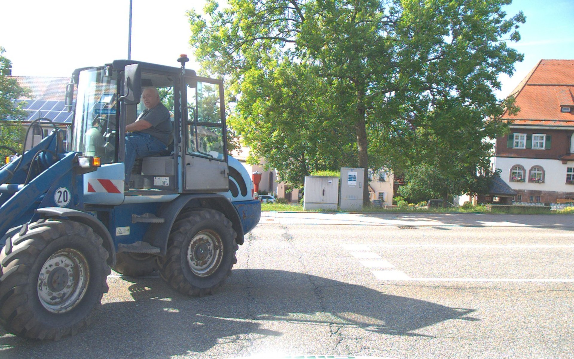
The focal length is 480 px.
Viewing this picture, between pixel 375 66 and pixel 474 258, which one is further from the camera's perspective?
pixel 375 66

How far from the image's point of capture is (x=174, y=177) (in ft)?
19.3

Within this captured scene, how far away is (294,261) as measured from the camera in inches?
324

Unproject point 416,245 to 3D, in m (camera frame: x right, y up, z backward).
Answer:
(2.58, -1.36, -10.02)

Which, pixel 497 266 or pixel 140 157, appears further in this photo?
pixel 497 266

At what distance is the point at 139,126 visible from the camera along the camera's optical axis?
6.74m

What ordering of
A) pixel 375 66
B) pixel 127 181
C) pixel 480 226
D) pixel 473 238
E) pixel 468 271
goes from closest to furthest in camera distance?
pixel 127 181
pixel 468 271
pixel 473 238
pixel 480 226
pixel 375 66

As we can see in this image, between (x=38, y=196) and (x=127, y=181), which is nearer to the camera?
(x=38, y=196)

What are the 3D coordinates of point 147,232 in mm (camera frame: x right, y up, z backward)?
(-1707, -636, -5713)

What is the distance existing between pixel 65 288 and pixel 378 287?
3933mm

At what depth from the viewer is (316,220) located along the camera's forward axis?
13841mm

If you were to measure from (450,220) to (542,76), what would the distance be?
181 ft

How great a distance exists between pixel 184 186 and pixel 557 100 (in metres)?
62.5

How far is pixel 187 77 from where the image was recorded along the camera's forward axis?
19.3 feet

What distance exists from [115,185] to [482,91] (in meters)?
14.0

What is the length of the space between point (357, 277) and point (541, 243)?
5.87 metres

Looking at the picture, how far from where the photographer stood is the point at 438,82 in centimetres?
1648

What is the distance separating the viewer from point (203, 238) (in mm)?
5783

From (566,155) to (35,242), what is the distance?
205ft

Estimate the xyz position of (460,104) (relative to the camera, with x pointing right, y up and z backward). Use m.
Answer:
(5.91, 2.40, -16.94)

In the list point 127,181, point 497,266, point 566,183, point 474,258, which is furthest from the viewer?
point 566,183

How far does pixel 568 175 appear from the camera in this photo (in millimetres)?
68647

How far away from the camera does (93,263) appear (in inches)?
186
